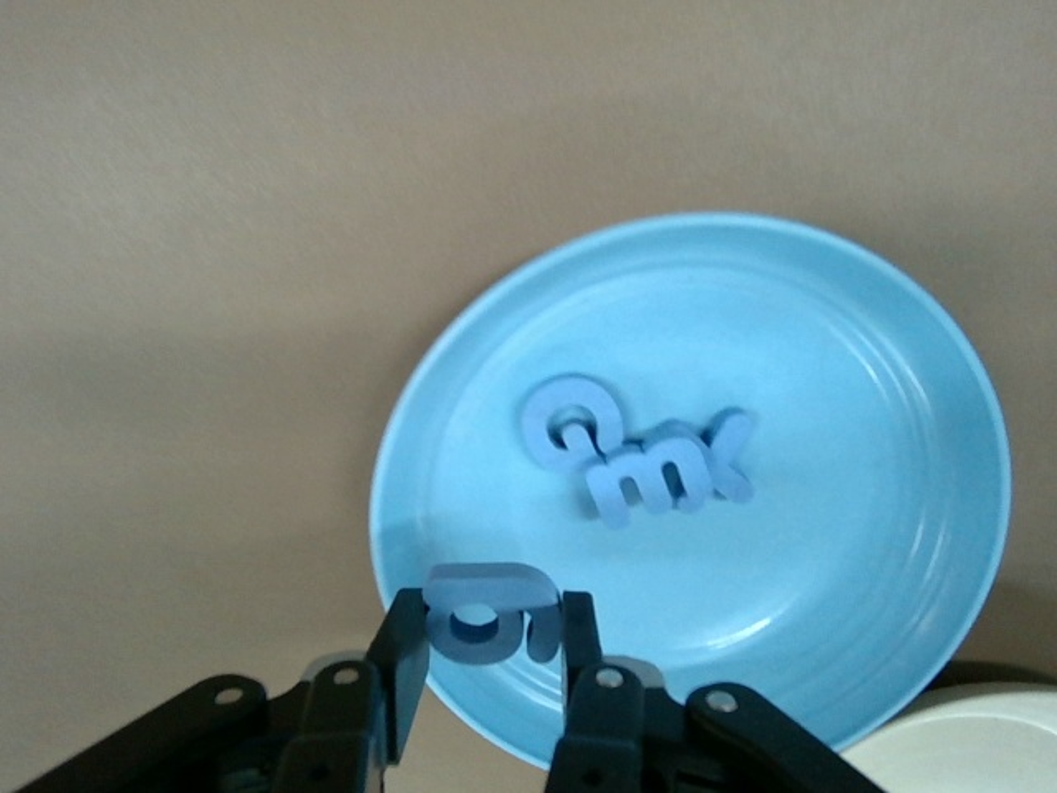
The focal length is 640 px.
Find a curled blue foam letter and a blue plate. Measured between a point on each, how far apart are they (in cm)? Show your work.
Curled blue foam letter: pixel (507, 587), depth ≈ 15.0 cm
Blue plate: pixel (828, 593), depth ≈ 22.6 cm
Gap across the image ≈ 11.3 cm
Depth gap = 22.6 - 15.0 = 7.6 cm
Total distance = √(gap across the image² + depth gap²) = √(11.3² + 7.6²) = 13.6 cm
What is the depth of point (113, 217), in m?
0.197
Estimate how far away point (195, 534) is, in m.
0.227
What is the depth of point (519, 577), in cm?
15.1
